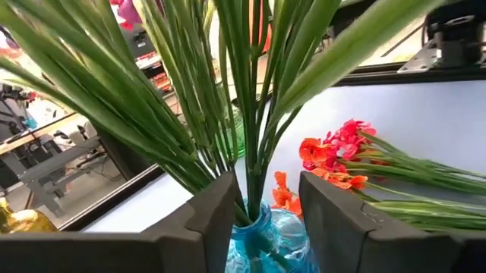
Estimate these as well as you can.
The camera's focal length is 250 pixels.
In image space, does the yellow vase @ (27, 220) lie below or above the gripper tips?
below
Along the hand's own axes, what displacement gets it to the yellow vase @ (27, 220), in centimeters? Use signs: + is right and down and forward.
-26.8, +13.3, +14.0
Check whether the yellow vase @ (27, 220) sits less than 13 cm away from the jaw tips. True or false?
false
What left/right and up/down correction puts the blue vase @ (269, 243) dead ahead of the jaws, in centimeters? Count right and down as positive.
+0.3, +4.5
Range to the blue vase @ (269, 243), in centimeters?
13.5
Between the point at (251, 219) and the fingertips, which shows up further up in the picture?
the fingertips
